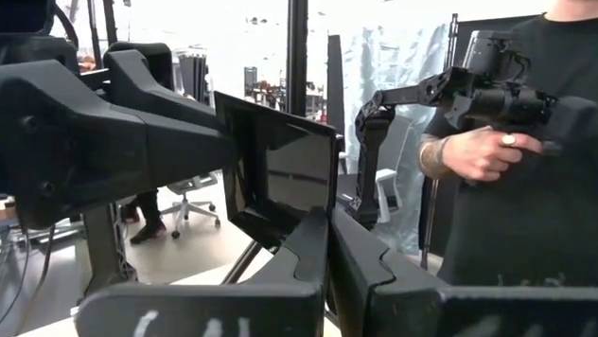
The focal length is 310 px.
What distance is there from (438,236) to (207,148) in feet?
8.382

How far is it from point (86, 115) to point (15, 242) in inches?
99.13

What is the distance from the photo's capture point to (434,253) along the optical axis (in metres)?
2.400

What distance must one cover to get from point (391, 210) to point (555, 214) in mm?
1608

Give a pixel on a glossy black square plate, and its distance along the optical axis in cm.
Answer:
[281,178], 12.3 cm

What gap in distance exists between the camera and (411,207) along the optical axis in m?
2.373

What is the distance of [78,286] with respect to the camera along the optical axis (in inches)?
76.22

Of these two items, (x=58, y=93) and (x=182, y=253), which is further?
(x=182, y=253)

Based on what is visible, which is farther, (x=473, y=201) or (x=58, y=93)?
(x=473, y=201)

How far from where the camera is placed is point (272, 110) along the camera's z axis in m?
0.115

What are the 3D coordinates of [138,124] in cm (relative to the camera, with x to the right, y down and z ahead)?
(-6.4, -1.8, 12.2)

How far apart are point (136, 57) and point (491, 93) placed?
1.415ft

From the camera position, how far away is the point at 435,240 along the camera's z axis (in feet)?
7.797

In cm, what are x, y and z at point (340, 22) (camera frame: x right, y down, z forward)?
(34.7, -123.3, 258.0)

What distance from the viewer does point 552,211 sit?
1.918 feet

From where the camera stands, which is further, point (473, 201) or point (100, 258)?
point (473, 201)

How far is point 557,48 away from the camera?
22.50 inches

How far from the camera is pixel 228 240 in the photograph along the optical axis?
264.8 cm
